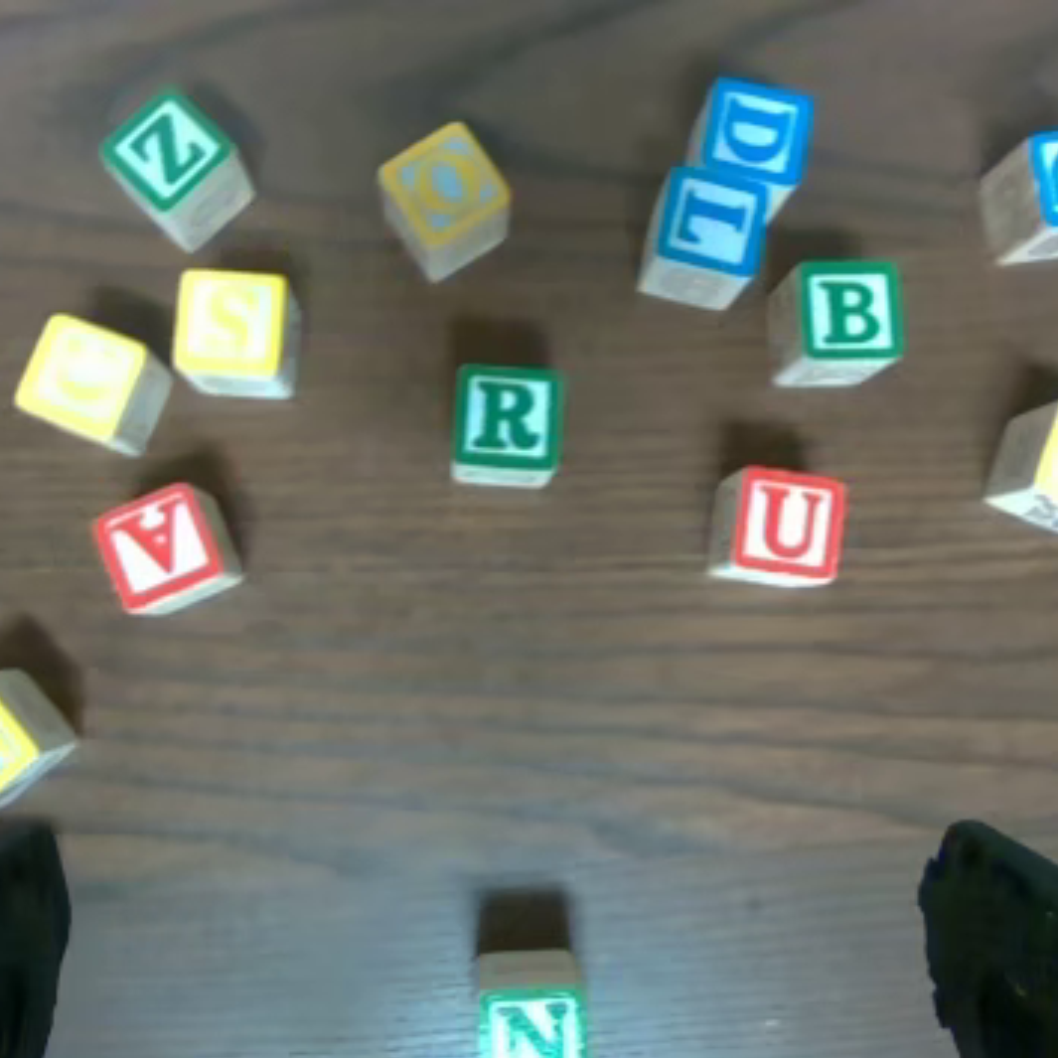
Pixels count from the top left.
A grasp on the yellow-edged cube at (442, 189) requires a jaw opening of about 0.035 m.
Straight-line distance, the yellow-topped cube at (93, 388) to the yellow-edged cube at (442, 189): 0.116 m.
